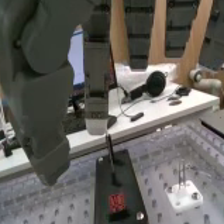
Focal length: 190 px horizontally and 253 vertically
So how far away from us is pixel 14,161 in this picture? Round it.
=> About 78 cm
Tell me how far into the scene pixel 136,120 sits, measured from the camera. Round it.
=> About 80 cm
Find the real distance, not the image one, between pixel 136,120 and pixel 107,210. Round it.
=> About 55 cm
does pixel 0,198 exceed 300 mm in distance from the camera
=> Yes
